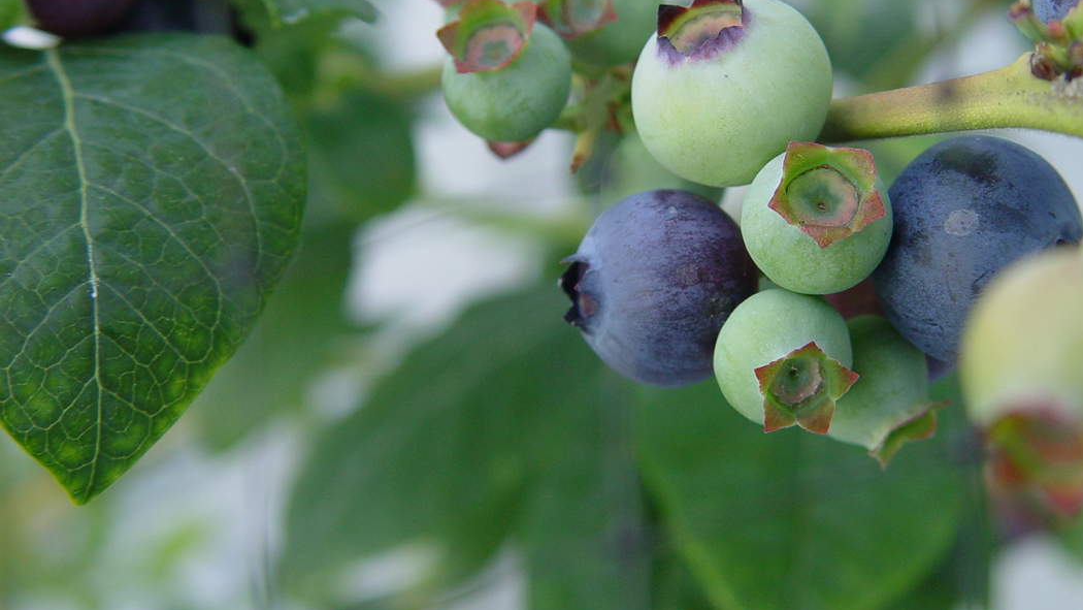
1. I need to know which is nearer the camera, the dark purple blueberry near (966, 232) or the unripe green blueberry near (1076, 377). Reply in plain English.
In the comparison between the dark purple blueberry near (966, 232) and the unripe green blueberry near (1076, 377), the closer to the camera is the unripe green blueberry.
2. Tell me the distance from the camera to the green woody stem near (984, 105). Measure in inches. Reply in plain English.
The camera's distance to the green woody stem near (984, 105) comes out to 3.9 inches.
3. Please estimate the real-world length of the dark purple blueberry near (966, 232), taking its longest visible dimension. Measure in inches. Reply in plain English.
The estimated length of the dark purple blueberry near (966, 232) is 0.6 inches.
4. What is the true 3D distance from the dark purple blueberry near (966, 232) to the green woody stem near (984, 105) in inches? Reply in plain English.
From the dark purple blueberry near (966, 232) to the green woody stem near (984, 105) it is 0.3 inches.
